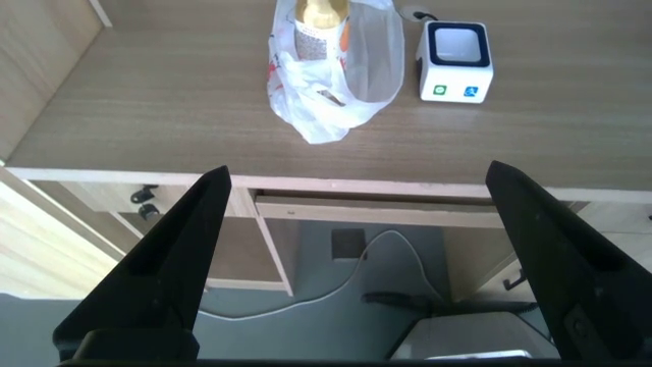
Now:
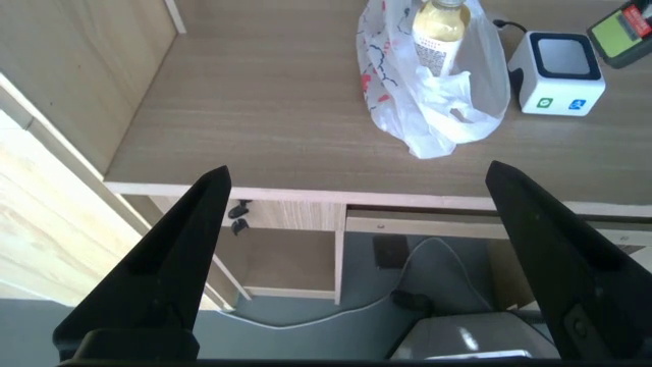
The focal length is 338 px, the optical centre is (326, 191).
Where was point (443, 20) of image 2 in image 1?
[318, 8]
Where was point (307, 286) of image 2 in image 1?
[258, 278]
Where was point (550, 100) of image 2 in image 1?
[444, 87]
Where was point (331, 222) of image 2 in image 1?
[242, 208]
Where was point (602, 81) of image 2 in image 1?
[490, 67]
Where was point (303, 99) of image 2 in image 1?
[212, 89]
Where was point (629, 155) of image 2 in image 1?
[517, 140]
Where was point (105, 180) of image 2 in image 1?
[7, 166]
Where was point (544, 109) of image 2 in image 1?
[441, 96]
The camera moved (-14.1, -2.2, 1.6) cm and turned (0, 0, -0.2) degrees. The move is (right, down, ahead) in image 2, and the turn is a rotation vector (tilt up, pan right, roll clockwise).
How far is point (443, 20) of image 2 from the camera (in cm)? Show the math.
In image 1: (318, 8)
Lens distortion: small
Corrected for the turn = (318, 8) rotated by (0, 0, 0.2) degrees = (319, 8)
Parallax in x = 319 − 443 = -124 px
Pixels from centre = 319 − 326 = -7 px
Depth = (focal length × move right − pixels from centre × move ahead) ÷ parallax = (338 × (-14.1) − (-7) × 1.6) ÷ (-124) = (-4765.8 − (-11.2)) ÷ (-124) = -4754.6 ÷ (-124) = 38.3 cm
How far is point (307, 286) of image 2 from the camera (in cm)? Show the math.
In image 1: (258, 278)
Lens distortion: small
Corrected for the turn = (258, 278) rotated by (0, 0, 0.2) degrees = (258, 278)
Parallax in x = 258 − 307 = -49 px
Pixels from centre = 258 − 326 = -68 px
Depth = (focal length × move right − pixels from centre × move ahead) ÷ parallax = (338 × (-14.1) − (-68) × 1.6) ÷ (-49) = (-4765.8 − (-108.8)) ÷ (-49) = -4657 ÷ (-49) = 95.0 cm
